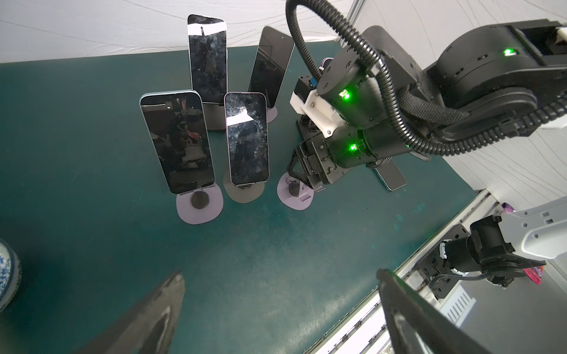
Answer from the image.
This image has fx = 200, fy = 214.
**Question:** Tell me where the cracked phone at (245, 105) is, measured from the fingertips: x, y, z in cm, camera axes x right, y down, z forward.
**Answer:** (-5.7, -15.1, 23.8)

